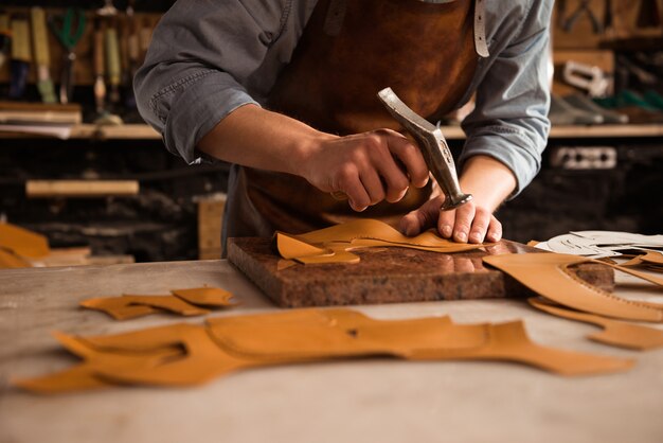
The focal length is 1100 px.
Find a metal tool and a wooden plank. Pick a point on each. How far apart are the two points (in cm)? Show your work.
Metal tool: at (428, 148), depth: about 101.0 cm
Wooden plank: at (81, 188), depth: about 219.9 cm
Difference in the image plane: about 59.0 cm
Depth difference = 219.9 - 101.0 = 118.9 cm
Distance = sqrt(difference in the image plane^2 + depth difference^2) = sqrt(59.0^2 + 118.9^2) = 132.7 cm
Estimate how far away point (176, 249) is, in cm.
240.6
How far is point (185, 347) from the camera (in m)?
0.761
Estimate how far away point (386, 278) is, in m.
0.907
